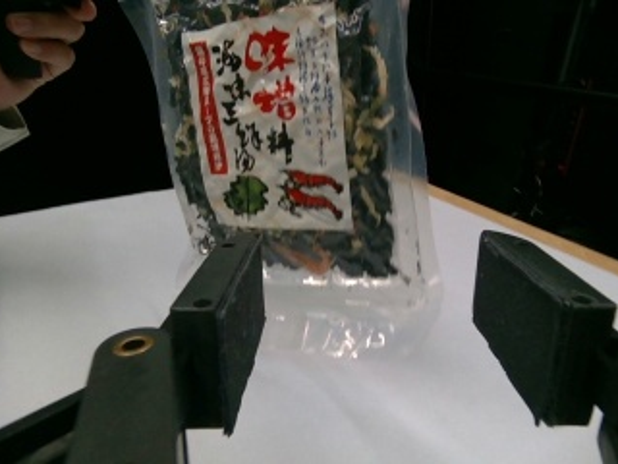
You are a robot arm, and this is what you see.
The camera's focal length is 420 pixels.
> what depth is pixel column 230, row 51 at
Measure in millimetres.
235 millimetres
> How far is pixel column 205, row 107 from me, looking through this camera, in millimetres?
252 millimetres
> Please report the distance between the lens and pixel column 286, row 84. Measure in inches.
9.0 inches
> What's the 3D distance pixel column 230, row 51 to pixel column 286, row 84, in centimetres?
3.8 centimetres
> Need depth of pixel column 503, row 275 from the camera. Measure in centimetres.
8.7 centimetres
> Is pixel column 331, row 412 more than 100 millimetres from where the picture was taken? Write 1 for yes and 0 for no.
1
